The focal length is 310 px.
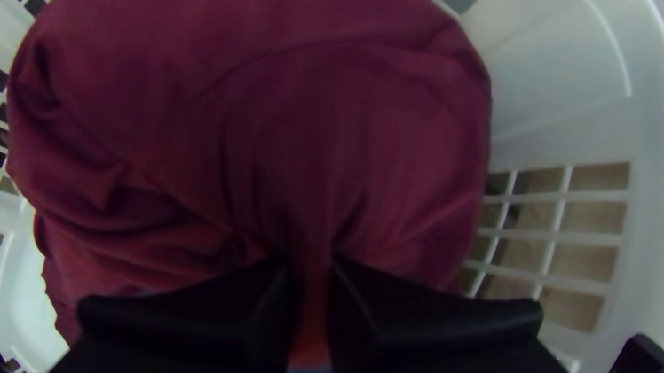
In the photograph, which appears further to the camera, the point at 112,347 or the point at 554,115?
the point at 554,115

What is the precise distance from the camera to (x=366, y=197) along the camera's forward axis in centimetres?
11.1

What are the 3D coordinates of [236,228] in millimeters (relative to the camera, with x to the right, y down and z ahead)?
(-34, 15, 105)

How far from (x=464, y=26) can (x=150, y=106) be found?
188 millimetres

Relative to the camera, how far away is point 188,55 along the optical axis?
0.350 feet

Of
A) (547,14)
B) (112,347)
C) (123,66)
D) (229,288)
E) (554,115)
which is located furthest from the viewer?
(554,115)

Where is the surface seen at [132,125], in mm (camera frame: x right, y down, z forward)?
(-79, -24, 101)

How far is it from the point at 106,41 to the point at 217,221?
0.097 metres

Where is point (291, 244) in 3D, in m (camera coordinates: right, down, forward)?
(-0.013, 0.020, 0.101)

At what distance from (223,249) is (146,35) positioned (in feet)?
0.316

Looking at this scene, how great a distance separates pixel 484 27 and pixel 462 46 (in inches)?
1.15

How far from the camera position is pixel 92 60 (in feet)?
0.311

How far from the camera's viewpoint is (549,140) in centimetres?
14.6

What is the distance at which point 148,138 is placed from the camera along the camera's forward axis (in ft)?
0.337

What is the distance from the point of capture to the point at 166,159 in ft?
0.339

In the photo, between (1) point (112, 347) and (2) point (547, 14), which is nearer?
(1) point (112, 347)

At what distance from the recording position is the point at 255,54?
0.113 metres

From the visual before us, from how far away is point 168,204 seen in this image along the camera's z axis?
0.346ft

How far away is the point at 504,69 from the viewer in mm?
167

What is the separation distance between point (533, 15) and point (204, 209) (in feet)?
0.644

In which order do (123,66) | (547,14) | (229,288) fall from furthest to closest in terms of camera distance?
1. (547,14)
2. (123,66)
3. (229,288)

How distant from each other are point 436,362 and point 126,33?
0.505ft

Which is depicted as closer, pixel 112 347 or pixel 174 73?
pixel 112 347
